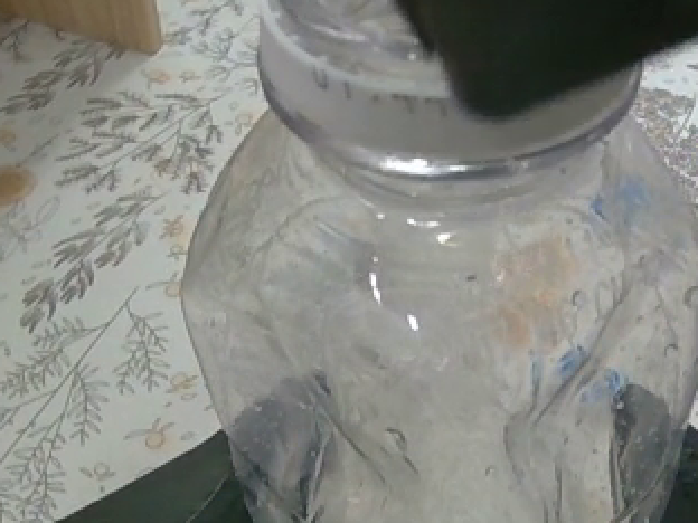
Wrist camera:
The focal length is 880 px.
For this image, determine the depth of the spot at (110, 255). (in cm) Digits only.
49.7
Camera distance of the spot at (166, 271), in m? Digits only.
0.490
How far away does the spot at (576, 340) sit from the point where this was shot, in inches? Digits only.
2.8
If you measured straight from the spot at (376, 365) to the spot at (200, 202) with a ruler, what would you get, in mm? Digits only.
458
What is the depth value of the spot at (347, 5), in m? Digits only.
0.065
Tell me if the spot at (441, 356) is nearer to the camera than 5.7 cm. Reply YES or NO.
NO
